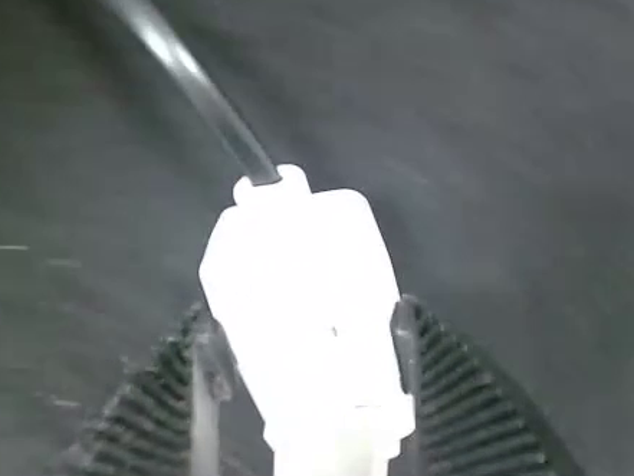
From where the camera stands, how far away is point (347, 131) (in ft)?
0.41

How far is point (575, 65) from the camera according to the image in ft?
0.41

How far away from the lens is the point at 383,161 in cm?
12.8

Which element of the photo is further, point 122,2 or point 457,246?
point 457,246

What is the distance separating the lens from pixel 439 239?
136 mm

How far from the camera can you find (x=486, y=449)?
9.0 cm

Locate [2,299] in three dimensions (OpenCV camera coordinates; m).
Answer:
(-0.062, 0.012, 0.132)

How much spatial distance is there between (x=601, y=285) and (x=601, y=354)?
0.02 m

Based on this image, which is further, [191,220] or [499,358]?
[499,358]

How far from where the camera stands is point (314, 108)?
123mm

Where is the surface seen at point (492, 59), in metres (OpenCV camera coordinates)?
(0.033, -0.034, 0.122)

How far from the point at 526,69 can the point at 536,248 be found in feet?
0.13

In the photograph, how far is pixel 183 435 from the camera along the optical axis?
94 mm

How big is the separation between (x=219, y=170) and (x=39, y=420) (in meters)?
0.07

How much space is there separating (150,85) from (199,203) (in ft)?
0.08

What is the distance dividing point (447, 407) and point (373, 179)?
4.9cm

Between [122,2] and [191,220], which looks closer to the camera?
[122,2]

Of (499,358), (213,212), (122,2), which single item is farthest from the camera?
(499,358)

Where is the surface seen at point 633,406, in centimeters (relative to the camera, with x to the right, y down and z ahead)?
(7.9, 4.2, 16.0)

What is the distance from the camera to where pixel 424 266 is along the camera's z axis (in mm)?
138

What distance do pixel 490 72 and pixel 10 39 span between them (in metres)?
0.09

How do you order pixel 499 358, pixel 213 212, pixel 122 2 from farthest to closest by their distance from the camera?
pixel 499 358 → pixel 213 212 → pixel 122 2

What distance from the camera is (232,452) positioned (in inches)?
5.96
